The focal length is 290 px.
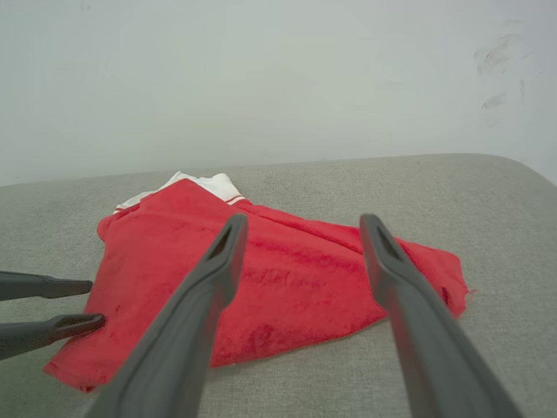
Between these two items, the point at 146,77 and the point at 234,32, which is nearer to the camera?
the point at 234,32

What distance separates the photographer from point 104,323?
0.708 ft

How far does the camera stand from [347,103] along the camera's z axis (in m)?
0.559

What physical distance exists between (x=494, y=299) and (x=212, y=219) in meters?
0.262

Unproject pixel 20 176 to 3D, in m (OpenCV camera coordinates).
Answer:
(-0.649, -0.083, 0.731)

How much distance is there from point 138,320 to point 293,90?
485 millimetres

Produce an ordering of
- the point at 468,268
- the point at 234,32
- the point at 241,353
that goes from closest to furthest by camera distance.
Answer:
1. the point at 241,353
2. the point at 468,268
3. the point at 234,32

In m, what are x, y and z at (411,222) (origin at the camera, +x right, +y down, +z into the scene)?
(0.147, 0.015, 0.304)

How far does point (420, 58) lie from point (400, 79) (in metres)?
0.047

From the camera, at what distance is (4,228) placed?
397mm

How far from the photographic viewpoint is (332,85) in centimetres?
54.2

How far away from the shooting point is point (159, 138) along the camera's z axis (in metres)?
0.637

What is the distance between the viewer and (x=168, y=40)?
0.520 metres

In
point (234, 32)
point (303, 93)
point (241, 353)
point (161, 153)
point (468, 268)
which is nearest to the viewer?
point (241, 353)

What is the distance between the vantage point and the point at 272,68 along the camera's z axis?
1.751ft

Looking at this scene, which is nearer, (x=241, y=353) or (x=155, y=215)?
(x=241, y=353)

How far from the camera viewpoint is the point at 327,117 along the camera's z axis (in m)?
0.580

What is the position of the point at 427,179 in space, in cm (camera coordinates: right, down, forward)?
(20.5, -4.1, 37.4)

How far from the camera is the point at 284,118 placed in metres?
0.588

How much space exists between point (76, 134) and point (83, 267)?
47.5 cm

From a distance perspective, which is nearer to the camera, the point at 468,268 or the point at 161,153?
the point at 468,268

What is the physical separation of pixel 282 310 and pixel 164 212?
0.474ft

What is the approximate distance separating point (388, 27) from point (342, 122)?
186 mm
